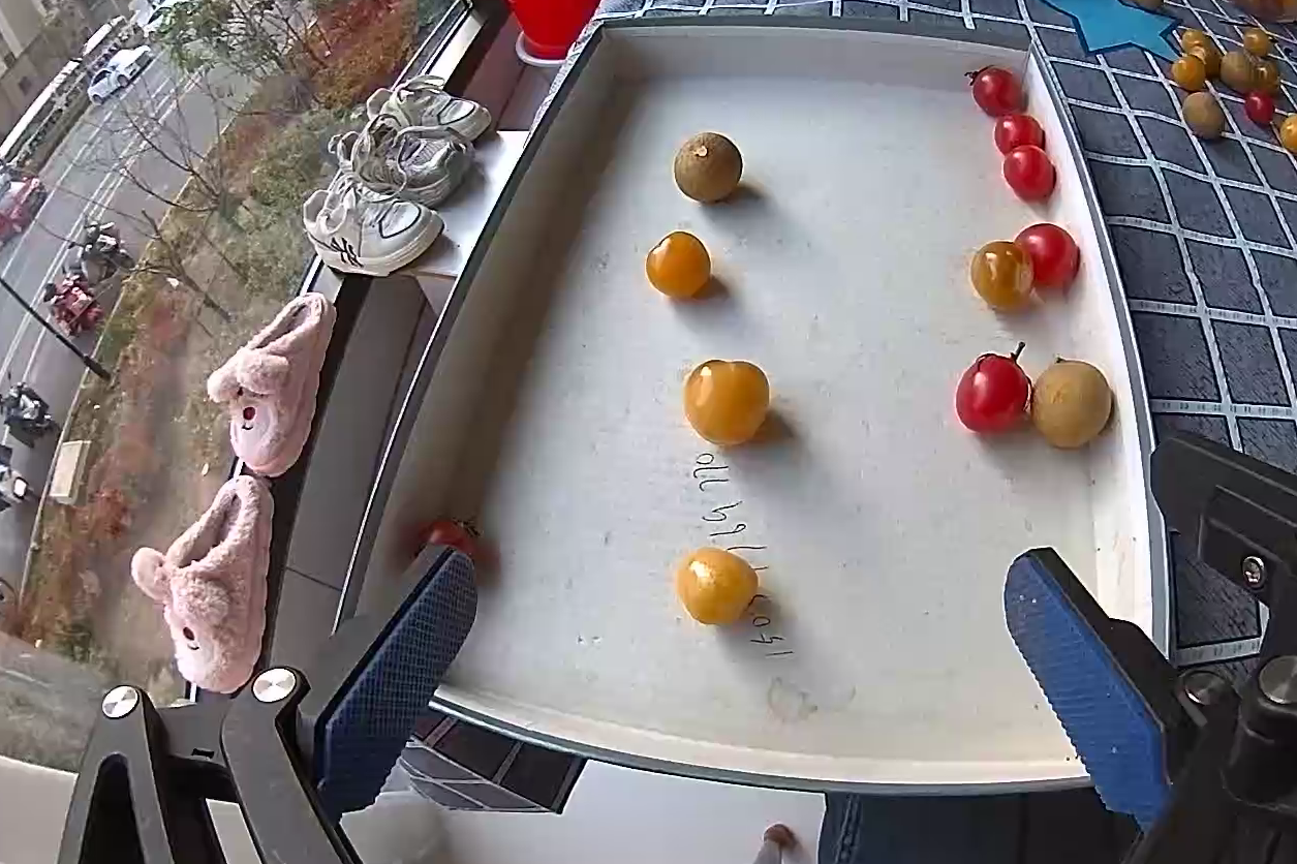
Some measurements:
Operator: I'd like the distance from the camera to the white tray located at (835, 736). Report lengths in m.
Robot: 0.144 m
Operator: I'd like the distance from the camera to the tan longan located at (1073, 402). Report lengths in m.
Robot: 0.163 m
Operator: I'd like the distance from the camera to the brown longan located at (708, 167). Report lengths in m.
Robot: 0.227 m
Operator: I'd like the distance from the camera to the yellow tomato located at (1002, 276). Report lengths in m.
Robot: 0.193 m
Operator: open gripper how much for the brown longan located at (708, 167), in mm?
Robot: 27 mm
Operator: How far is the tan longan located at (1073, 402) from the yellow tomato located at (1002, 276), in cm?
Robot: 5.1 cm
